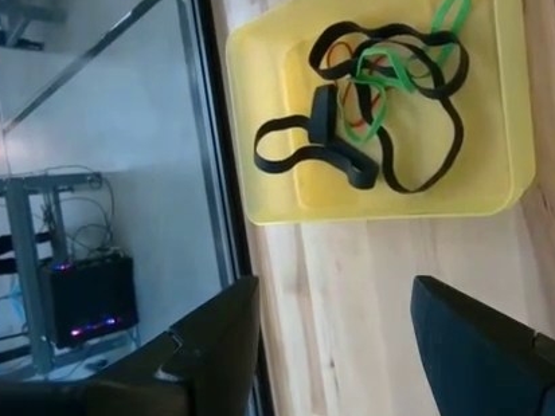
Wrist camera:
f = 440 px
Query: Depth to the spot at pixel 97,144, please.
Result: Its depth is about 3.10m.
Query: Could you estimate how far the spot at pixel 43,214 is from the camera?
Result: The depth is 3.12m.
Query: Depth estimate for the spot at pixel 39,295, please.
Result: The spot at pixel 39,295 sits about 2.68m away.
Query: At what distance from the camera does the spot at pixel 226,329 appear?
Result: About 0.08m.
